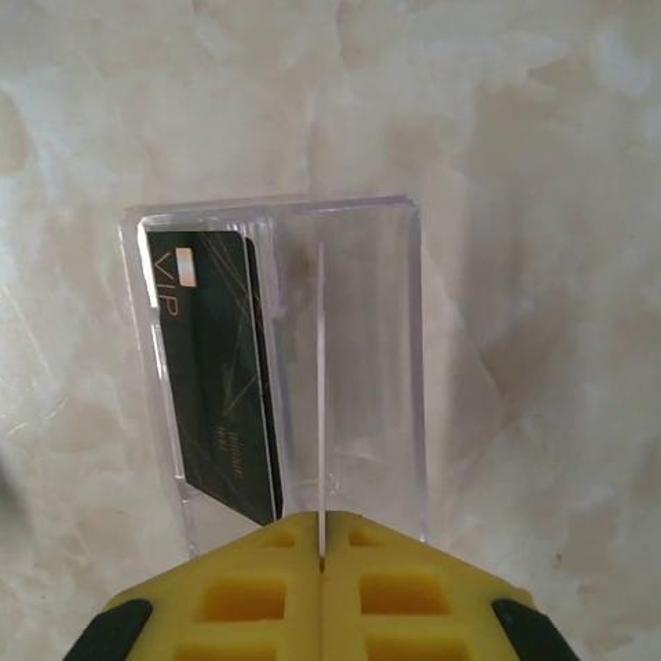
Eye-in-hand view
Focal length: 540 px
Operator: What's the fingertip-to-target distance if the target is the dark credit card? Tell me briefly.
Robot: roughly 7 centimetres
